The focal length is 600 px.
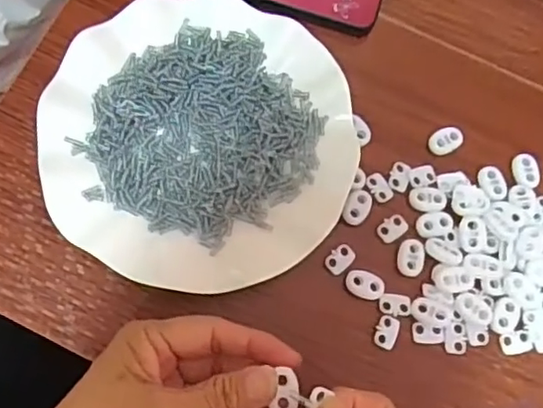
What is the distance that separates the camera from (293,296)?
1.175 ft

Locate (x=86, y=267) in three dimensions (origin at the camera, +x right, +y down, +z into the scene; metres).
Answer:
(-0.110, 0.038, 0.346)

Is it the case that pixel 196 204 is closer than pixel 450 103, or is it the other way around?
pixel 196 204

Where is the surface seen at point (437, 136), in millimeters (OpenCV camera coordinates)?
(106, -43, 397)

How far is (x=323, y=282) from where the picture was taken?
14.28 inches

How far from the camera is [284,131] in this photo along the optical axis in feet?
1.214

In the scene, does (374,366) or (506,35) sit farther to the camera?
(506,35)

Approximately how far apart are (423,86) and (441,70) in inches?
0.71

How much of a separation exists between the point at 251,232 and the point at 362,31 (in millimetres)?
163

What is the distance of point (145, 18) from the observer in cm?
37.5

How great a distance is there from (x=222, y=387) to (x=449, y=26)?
295mm

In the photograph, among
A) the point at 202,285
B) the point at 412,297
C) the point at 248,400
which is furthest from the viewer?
the point at 412,297

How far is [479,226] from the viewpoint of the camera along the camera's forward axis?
37.8 cm

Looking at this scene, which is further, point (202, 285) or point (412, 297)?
point (412, 297)

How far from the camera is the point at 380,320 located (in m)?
0.361

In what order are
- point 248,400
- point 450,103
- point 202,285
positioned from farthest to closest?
point 450,103 > point 202,285 > point 248,400

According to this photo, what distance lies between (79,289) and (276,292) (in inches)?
4.59

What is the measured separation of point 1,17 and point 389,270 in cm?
54.7

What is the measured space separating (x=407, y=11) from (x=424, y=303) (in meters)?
0.201

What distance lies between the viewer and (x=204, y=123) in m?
0.367

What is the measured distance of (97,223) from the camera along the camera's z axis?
33.4 centimetres

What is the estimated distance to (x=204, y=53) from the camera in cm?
37.0

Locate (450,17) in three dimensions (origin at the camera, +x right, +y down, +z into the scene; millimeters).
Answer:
(123, -129, 431)
